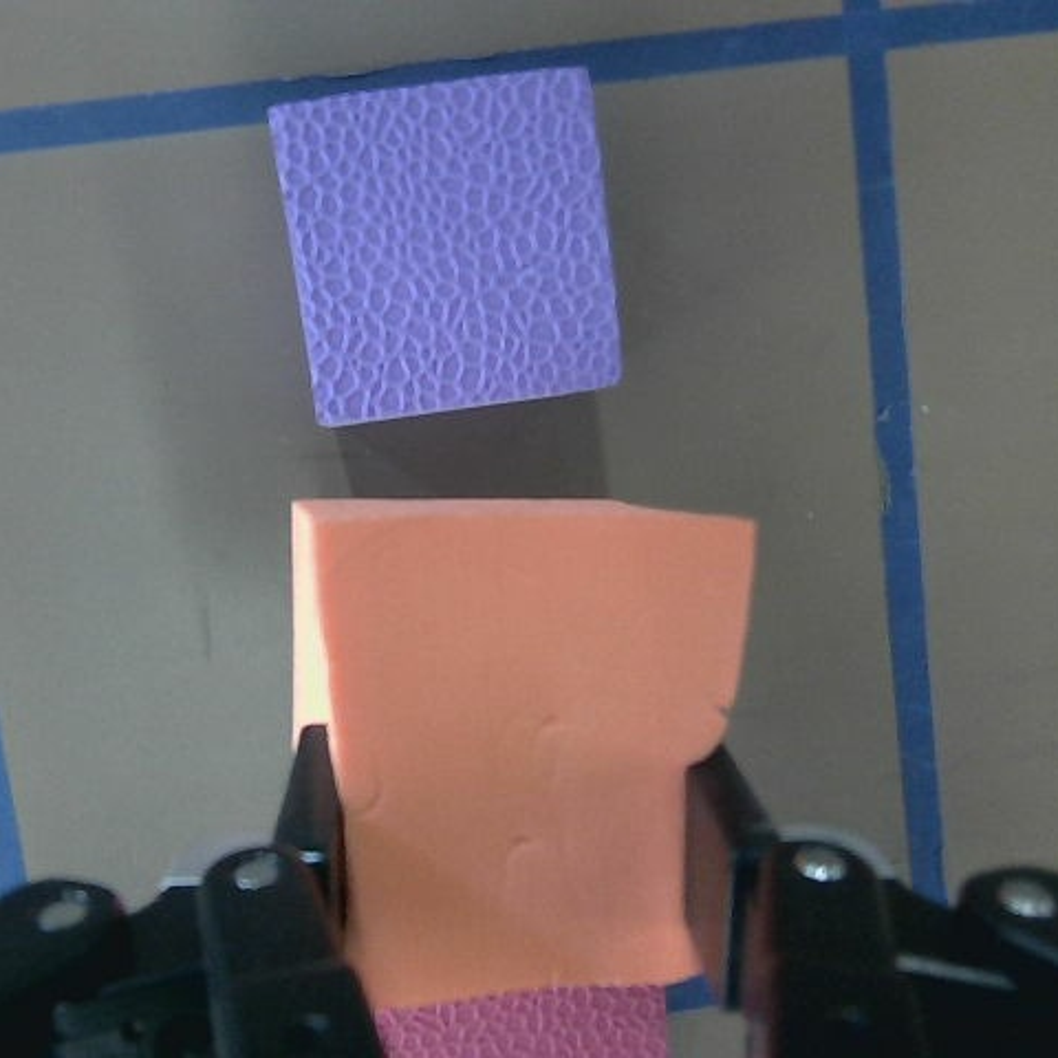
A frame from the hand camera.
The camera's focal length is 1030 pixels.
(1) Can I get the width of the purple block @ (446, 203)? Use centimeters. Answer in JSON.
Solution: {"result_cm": 5.8}
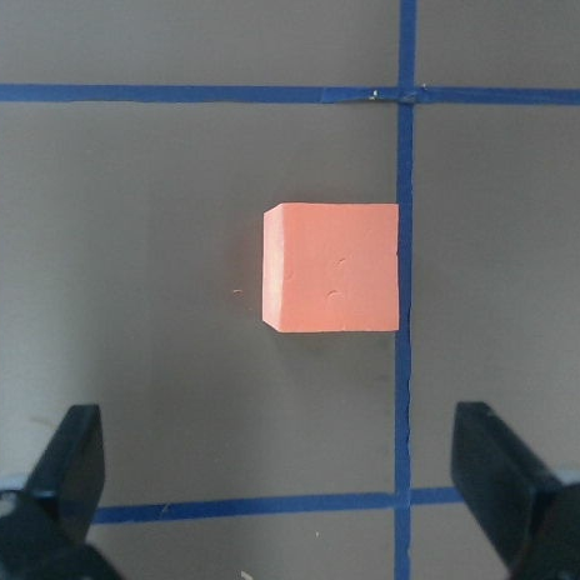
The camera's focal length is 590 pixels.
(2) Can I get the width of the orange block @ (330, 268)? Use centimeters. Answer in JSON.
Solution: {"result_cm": 7.0}
